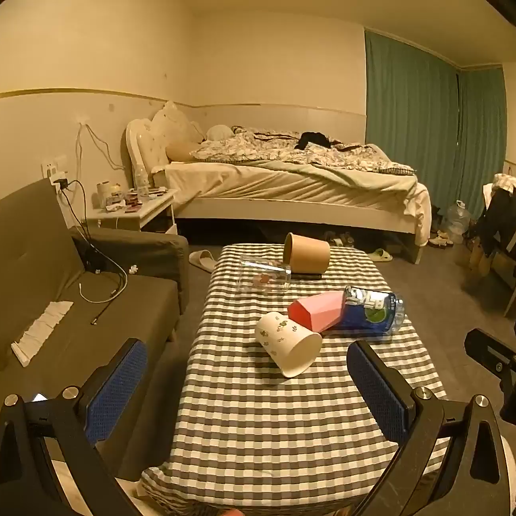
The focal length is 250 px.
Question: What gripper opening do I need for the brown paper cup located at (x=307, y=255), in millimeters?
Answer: Around 102 mm

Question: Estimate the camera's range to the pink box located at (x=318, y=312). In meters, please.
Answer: Around 0.350 m

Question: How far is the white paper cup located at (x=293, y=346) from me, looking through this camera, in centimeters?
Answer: Around 28.6 cm

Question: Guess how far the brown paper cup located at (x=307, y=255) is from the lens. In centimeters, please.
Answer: Around 49.1 cm

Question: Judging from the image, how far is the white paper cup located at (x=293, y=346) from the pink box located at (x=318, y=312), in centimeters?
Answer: Around 8.6 cm

